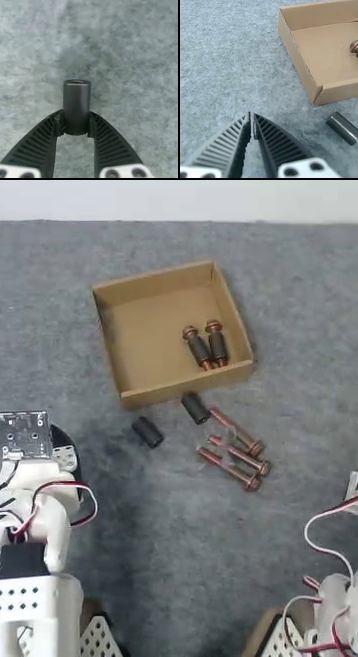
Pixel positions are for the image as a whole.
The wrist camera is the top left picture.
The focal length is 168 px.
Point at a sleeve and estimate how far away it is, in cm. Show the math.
Location: (76, 105)
Endpoints: (63, 107), (89, 107)
Apparent span = 89 - 63 = 26 px
True span: about 1.8 cm
Distance from the camera = focal length * true span / apparent span = 168 * 1.8 / 26 = 11.6 cm
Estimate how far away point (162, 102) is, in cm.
12.6
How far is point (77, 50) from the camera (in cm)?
11.8
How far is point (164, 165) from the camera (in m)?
0.14
